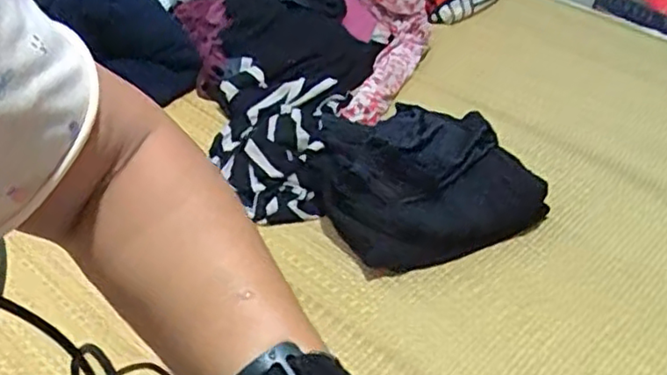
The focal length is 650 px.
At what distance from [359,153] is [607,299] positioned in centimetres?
31.1

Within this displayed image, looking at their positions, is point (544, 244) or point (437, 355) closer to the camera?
point (437, 355)

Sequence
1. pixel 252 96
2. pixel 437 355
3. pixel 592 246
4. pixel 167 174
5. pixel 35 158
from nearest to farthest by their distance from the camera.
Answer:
pixel 35 158 → pixel 167 174 → pixel 437 355 → pixel 592 246 → pixel 252 96

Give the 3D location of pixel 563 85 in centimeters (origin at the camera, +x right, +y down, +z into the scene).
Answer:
(36.7, -16.3, 104.5)

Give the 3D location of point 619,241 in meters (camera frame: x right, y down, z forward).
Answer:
(0.338, 0.064, 0.775)

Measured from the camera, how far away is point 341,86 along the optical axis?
3.129 feet

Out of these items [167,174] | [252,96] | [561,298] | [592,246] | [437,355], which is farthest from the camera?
[252,96]

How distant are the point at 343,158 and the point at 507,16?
0.59m

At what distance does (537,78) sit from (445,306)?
1.849ft

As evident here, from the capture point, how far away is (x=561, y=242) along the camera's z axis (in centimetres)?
76.8

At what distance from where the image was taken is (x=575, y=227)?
79.5 cm

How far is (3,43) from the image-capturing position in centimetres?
23.3

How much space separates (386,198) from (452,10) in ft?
2.01

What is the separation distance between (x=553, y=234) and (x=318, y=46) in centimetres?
44.3

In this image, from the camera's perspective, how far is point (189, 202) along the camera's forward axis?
299 mm

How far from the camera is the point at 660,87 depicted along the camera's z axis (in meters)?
1.06

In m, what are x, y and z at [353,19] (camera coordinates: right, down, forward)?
(0.032, -0.276, 1.071)

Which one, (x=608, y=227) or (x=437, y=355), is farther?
(x=608, y=227)

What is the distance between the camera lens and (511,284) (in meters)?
0.70

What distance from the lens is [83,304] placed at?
626 millimetres

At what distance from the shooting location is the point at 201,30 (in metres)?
0.98

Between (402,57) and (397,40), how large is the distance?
0.05 m
